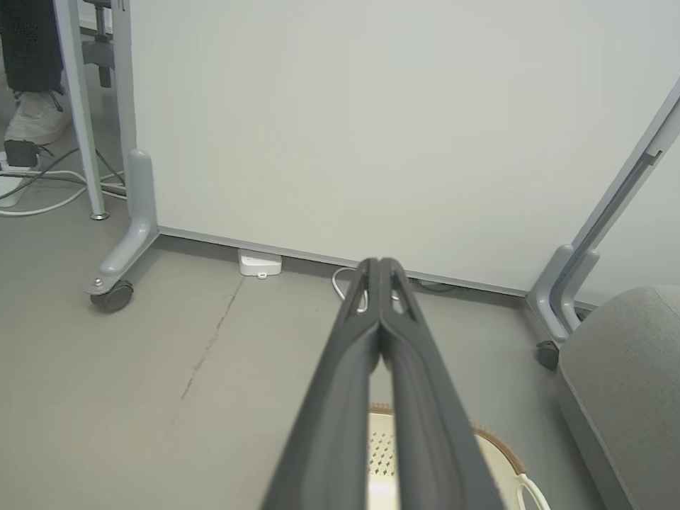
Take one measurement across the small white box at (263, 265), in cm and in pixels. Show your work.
True size ~ 9.3 cm
Edge pixels: (239, 261), (280, 269)
Size in the image = sqrt((280 - 239)**2 + (269 - 261)**2) = 42 px
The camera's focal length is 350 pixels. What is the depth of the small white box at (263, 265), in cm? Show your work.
Distance = focal length * true size / size in the image = 350 * 9.3 / 42 = 77.5 cm
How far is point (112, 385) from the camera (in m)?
0.52
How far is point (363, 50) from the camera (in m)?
0.58
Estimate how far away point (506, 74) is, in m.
0.62
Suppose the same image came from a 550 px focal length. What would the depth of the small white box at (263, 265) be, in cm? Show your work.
Distance = focal length * true size / size in the image = 550 * 9.3 / 42 = 121.8 cm
